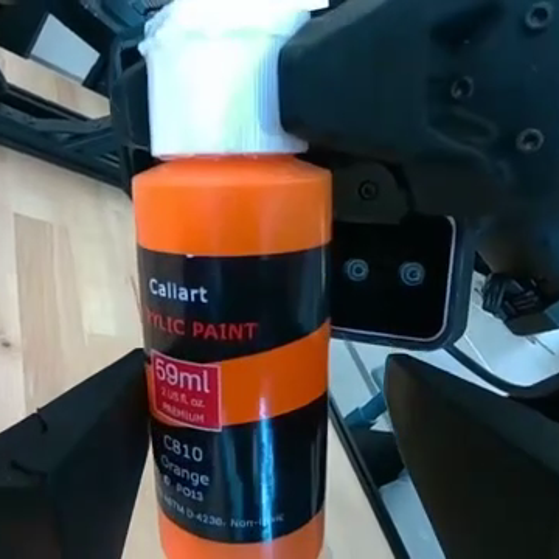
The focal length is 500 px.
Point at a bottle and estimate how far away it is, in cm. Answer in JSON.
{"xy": [233, 201], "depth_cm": 7.5}
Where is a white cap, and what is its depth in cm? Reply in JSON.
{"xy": [210, 47], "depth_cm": 7.5}
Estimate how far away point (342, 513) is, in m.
0.383
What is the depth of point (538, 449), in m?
0.064
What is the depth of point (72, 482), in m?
0.064
